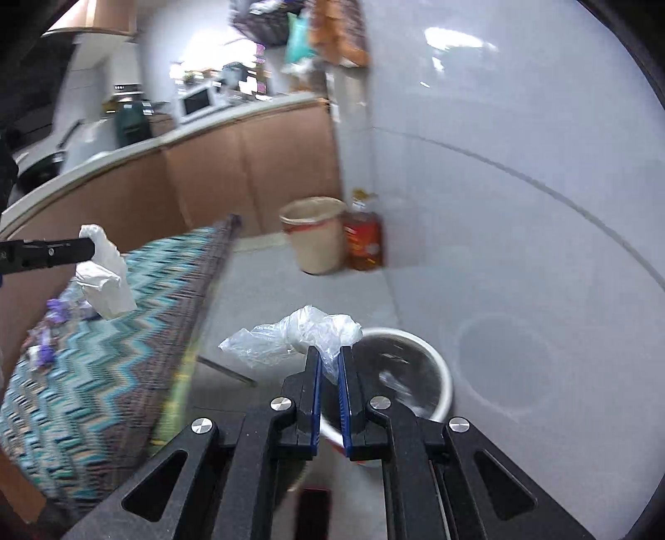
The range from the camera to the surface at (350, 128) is 34.8in.
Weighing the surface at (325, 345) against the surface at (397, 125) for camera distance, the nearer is the surface at (325, 345).
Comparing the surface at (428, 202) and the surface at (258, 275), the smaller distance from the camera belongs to the surface at (428, 202).
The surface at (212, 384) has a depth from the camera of 29.2in.
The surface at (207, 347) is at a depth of 34.7in.
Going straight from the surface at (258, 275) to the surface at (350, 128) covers 31.5in.
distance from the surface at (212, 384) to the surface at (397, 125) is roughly 36.6in
